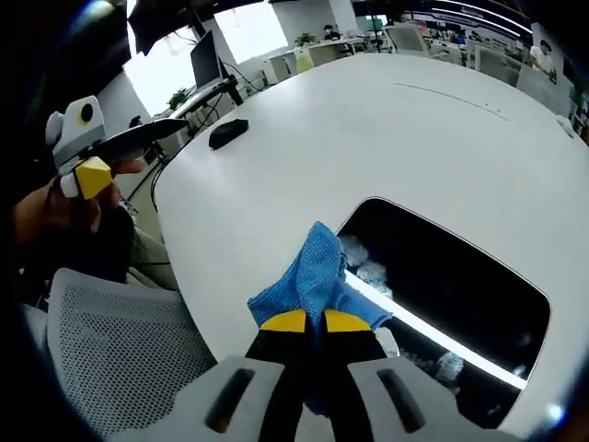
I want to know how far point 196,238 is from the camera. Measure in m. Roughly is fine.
0.23m

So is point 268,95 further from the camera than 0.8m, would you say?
no

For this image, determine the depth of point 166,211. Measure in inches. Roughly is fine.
13in

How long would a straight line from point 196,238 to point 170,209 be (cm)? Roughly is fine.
15cm

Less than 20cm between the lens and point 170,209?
no

